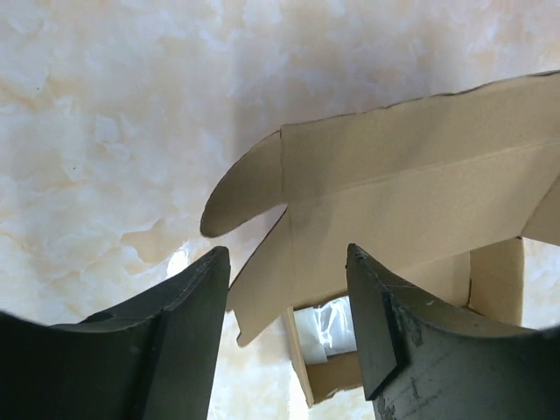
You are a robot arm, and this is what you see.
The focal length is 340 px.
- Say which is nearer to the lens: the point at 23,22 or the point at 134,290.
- The point at 23,22.
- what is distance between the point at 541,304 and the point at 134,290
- 17.1 inches.
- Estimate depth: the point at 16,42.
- 7.4 inches.
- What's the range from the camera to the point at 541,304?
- 15.4 inches.
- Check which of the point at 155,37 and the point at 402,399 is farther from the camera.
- The point at 155,37.
